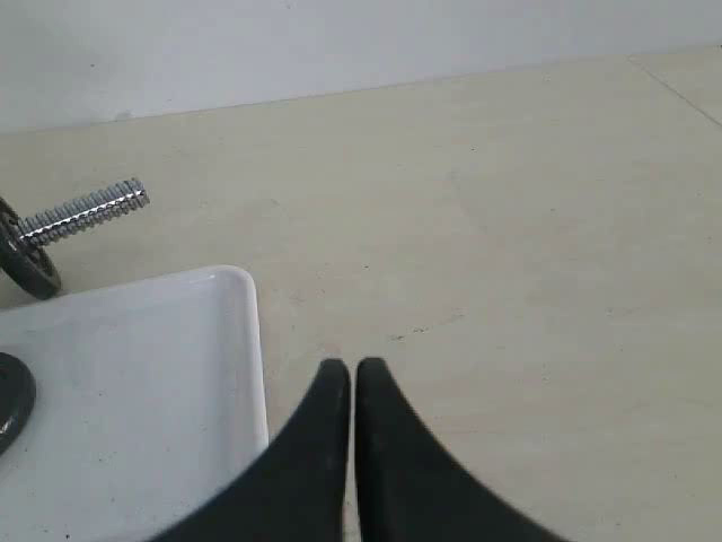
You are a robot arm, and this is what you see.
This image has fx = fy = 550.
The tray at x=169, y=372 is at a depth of thirty-four centimetres.
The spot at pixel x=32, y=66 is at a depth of sixty-one centimetres.
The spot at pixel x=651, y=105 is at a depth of fifty-five centimetres.
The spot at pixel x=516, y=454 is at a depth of twenty-eight centimetres.
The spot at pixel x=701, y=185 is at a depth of forty-four centimetres.
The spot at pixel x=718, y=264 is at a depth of thirty-seven centimetres.
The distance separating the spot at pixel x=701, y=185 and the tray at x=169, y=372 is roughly forty-one centimetres.
